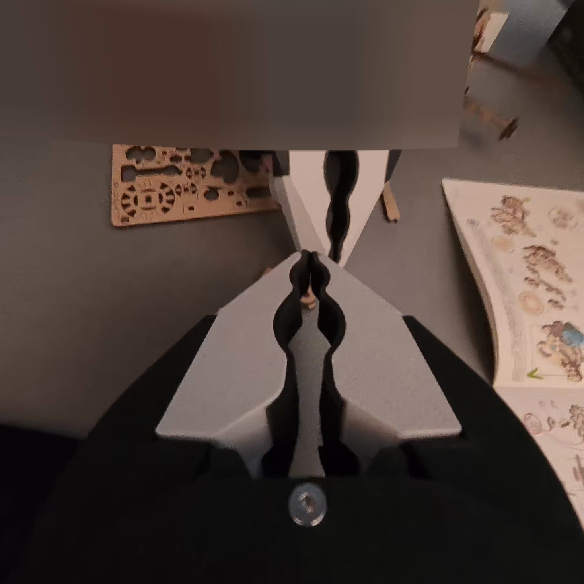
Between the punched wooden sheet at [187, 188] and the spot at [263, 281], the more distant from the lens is the punched wooden sheet at [187, 188].
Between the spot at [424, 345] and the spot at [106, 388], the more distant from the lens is the spot at [106, 388].
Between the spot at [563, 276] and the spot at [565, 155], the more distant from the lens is the spot at [565, 155].
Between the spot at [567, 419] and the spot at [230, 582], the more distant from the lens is the spot at [567, 419].
